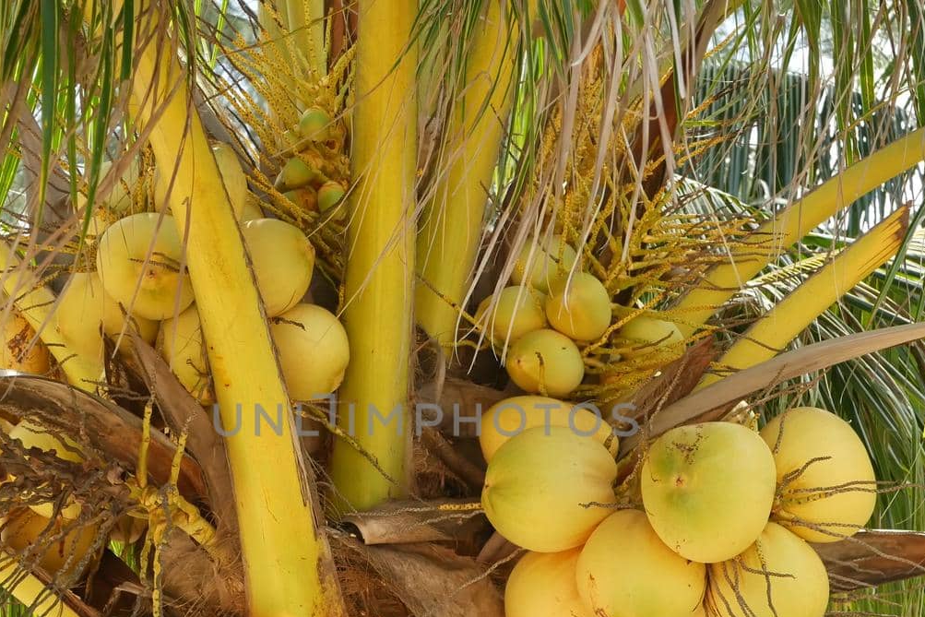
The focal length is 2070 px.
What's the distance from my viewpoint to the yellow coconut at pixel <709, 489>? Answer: 284.3 cm.
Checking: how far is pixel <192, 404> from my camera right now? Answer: 307.7 cm.
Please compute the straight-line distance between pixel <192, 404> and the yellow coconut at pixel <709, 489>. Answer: 78.1 cm.
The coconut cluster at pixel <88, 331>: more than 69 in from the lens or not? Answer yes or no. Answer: Yes.
